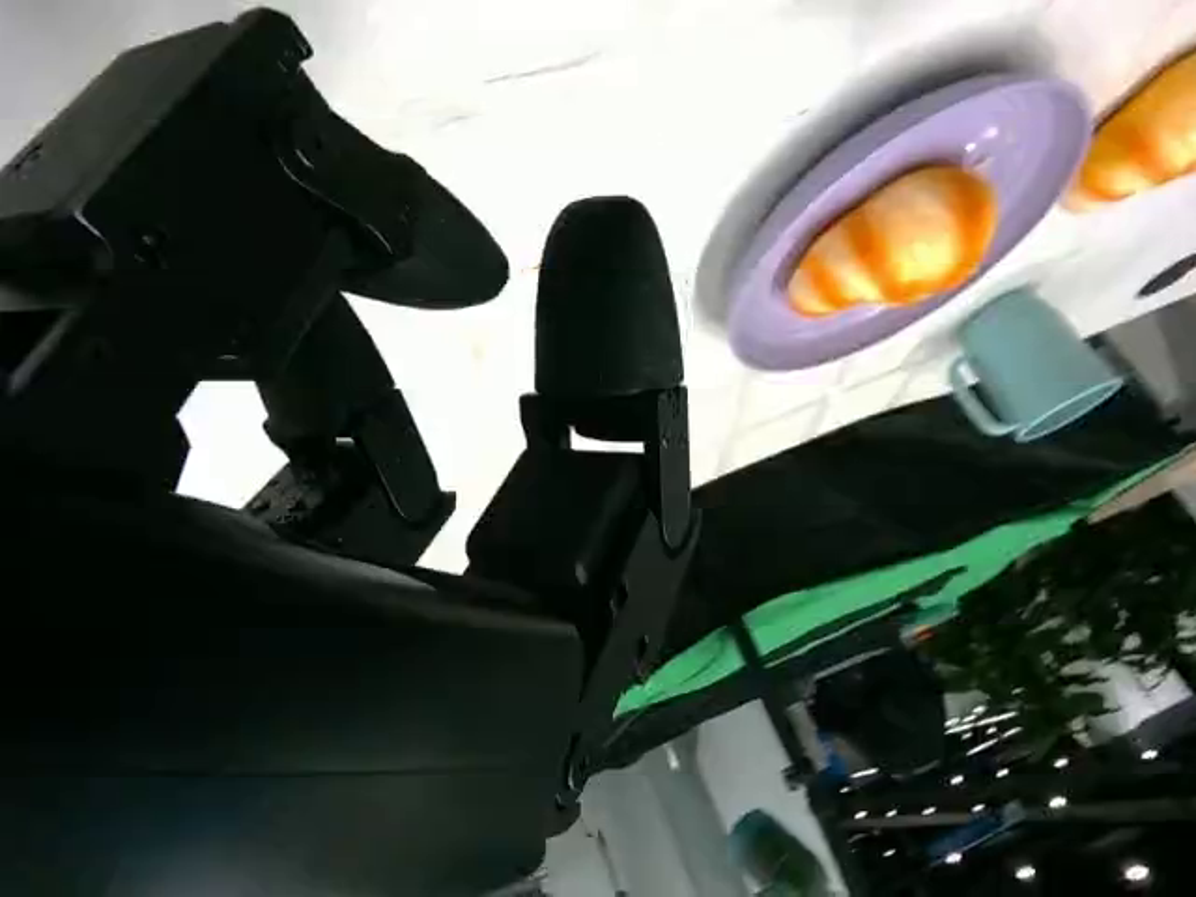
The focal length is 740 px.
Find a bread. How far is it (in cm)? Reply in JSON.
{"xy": [916, 238], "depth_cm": 33.5}
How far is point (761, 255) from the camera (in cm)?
32.4
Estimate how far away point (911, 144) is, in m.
0.33
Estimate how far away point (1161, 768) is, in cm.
428.8
